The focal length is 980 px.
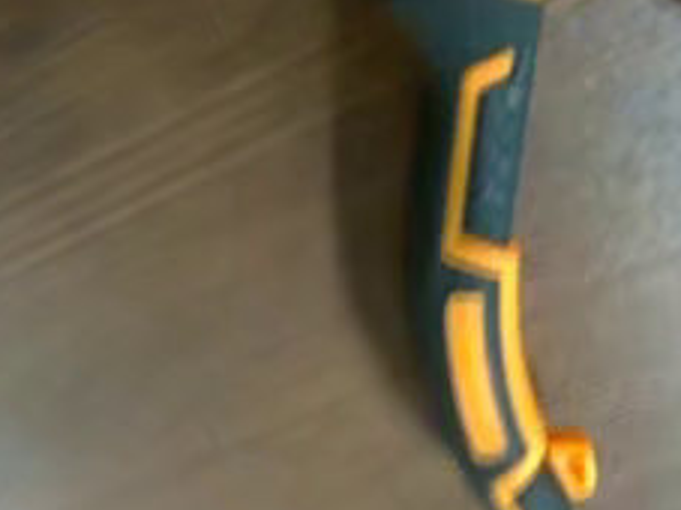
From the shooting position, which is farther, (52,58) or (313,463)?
(313,463)

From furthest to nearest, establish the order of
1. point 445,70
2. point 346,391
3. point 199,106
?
point 346,391, point 199,106, point 445,70

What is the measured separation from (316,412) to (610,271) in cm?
5.3

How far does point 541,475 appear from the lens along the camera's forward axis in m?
0.146

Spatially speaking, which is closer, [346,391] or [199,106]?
[199,106]

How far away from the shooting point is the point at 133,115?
5.41 inches

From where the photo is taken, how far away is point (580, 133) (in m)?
0.141

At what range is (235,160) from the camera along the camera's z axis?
0.463 feet

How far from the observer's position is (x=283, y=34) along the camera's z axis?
0.435ft

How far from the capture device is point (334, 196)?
14.4cm

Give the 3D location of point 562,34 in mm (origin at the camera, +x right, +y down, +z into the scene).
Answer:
(31, -31, 134)

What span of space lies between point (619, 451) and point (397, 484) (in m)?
0.040

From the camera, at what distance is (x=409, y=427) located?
0.166 metres

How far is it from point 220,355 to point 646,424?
74 mm

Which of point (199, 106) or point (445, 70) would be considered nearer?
point (445, 70)

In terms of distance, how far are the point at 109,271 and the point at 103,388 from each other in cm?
2.2

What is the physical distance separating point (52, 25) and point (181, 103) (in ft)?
0.065

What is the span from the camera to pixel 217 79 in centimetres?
13.5

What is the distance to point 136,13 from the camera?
0.131 m

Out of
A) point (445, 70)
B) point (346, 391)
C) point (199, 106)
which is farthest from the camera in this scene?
point (346, 391)

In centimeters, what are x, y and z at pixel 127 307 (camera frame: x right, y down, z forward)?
(-3.3, 0.8, 15.2)

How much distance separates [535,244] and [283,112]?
0.144 feet

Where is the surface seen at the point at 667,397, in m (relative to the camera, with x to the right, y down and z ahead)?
(0.056, 0.024, 0.165)
